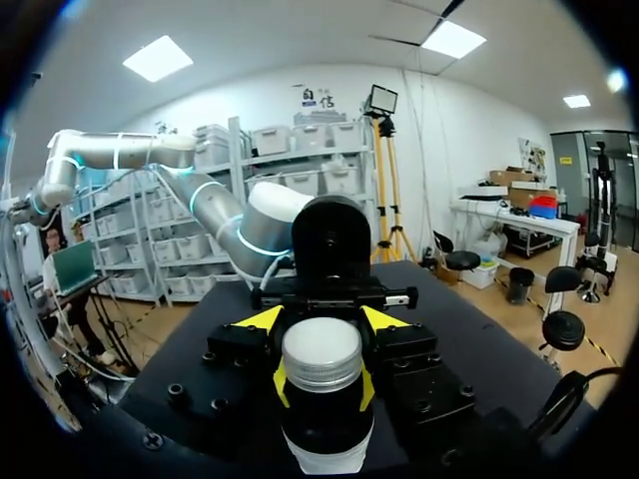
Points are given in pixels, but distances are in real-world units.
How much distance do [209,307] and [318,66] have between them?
2.58m

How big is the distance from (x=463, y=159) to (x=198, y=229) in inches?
129.16

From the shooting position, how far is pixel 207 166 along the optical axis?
5.109ft

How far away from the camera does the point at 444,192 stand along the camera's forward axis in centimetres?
228.2

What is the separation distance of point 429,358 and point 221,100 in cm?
271.9

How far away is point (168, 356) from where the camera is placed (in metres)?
0.29

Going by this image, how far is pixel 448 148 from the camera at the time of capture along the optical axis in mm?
2179

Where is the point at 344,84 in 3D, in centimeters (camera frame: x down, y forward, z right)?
(-172.4, 196.0, 23.8)

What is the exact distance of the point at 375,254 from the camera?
182.5 cm

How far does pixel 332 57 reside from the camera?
5.692 ft

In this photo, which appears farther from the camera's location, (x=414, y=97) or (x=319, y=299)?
(x=414, y=97)

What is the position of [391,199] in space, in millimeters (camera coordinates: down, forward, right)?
(-385, 2168, 729)

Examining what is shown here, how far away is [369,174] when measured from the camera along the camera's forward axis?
69.92 inches

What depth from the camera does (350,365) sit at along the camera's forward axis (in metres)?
0.08

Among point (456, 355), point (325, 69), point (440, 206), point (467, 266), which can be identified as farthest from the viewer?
point (440, 206)

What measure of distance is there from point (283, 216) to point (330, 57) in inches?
95.16

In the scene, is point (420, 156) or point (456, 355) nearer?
point (456, 355)

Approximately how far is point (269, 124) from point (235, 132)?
598mm

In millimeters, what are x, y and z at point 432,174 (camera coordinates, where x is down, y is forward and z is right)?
(-731, 2226, 1309)

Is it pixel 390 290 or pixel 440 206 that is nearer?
pixel 390 290

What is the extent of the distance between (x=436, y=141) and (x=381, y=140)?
808 millimetres

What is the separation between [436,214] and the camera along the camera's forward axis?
2.33 metres

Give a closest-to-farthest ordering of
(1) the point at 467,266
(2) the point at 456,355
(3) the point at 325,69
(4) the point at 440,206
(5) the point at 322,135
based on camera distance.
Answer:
(2) the point at 456,355 < (1) the point at 467,266 < (5) the point at 322,135 < (3) the point at 325,69 < (4) the point at 440,206
